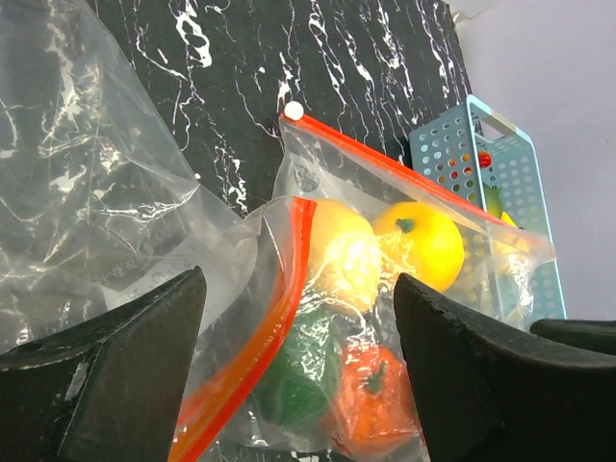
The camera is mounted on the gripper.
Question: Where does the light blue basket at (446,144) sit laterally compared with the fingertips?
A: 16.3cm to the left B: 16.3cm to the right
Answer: B

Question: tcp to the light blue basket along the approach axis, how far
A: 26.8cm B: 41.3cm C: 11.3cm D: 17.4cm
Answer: A

